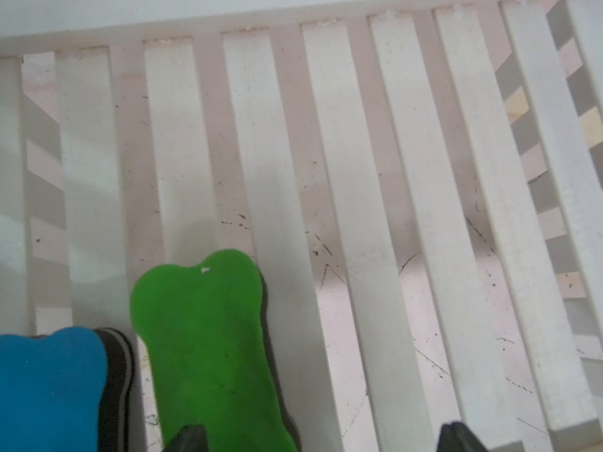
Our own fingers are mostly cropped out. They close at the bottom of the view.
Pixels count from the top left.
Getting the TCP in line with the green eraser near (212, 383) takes 3 cm left and 1 cm up.
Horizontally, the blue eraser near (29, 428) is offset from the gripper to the left.
